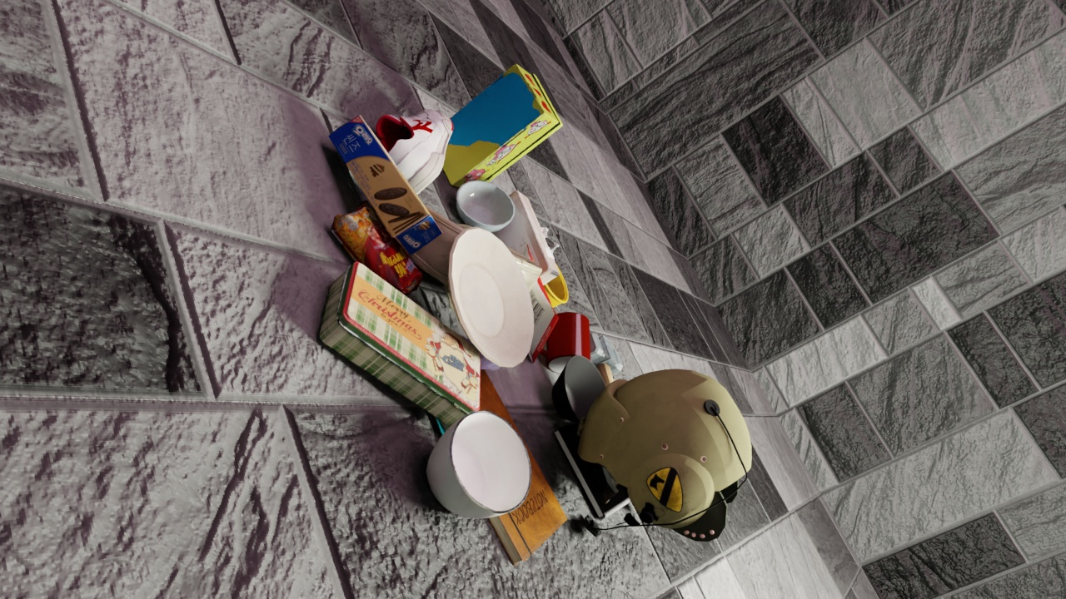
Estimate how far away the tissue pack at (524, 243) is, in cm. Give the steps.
Endpoints: (510, 195), (555, 277)
Real size ≈ 16.6 cm
Size in the image = sqrt((555 - 510)^2 + (277 - 195)^2) = 94 px
Focal length ≈ 760 px
Distance from the camera = focal length * real size / size in the image = 760 * 16.6 / 94 = 134.2 cm
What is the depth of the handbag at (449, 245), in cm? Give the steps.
Endpoints: (428, 243), (538, 288)
Real size ≈ 17.4 cm
Size in the image = sqrt((538 - 428)^2 + (288 - 243)^2) = 119 px
Distance from the camera = focal length * real size / size in the image = 760 * 17.4 / 119 = 111.1 cm
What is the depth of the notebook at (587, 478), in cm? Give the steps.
Endpoints: (568, 423), (611, 515)
Real size ≈ 16.4 cm
Size in the image = sqrt((611 - 568)^2 + (515 - 423)^2) = 102 px
Distance from the camera = focal length * real size / size in the image = 760 * 16.4 / 102 = 122.2 cm
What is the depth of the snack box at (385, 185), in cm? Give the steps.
Endpoints: (343, 124), (425, 246)
Real size ≈ 19.6 cm
Size in the image = sqrt((425 - 343)^2 + (246 - 124)^2) = 147 px
Distance from the camera = focal length * real size / size in the image = 760 * 19.6 / 147 = 101.3 cm
